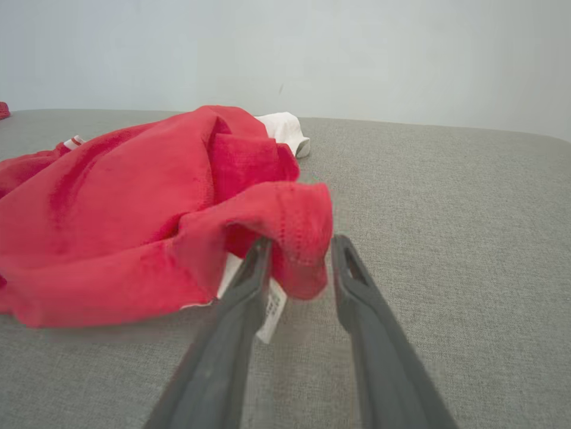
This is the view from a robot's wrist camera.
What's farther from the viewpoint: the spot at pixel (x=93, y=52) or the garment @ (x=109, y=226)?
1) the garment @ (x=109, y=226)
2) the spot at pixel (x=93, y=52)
2
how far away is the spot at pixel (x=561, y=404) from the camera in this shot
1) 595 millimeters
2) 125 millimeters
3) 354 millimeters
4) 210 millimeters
2
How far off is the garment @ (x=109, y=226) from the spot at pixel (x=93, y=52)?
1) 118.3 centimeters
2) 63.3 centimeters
2
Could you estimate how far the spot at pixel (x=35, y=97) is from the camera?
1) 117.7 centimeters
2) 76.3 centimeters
2
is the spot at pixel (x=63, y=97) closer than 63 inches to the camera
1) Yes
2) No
1
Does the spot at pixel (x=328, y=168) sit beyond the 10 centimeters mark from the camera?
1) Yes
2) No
1
